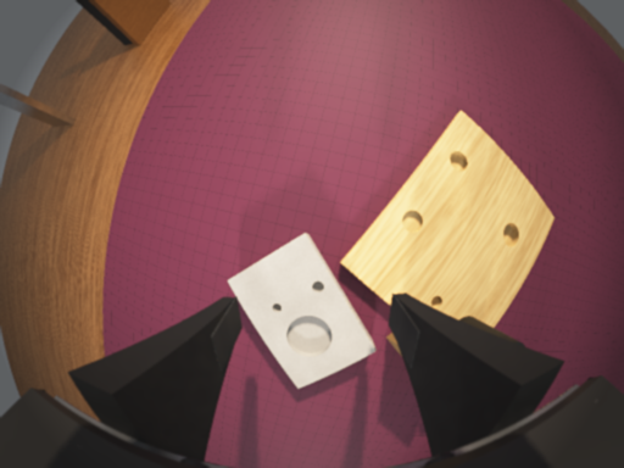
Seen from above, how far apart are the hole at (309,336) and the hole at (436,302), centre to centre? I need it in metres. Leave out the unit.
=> 0.077
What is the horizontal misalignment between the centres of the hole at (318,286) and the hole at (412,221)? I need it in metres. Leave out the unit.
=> 0.064
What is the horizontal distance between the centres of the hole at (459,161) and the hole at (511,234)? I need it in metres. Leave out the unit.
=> 0.062
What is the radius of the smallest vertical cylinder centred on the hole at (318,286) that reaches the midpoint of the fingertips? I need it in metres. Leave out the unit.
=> 0.007
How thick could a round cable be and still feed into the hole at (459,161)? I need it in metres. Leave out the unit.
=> 0.014
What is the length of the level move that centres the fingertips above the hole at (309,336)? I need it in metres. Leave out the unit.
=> 0.022
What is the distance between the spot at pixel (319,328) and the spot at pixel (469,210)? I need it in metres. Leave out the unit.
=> 0.115
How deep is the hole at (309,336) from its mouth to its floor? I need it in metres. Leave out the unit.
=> 0.005
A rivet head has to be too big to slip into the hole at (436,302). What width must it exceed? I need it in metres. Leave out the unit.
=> 0.008
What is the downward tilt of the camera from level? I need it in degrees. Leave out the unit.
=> 85
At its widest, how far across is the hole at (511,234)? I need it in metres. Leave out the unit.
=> 0.016
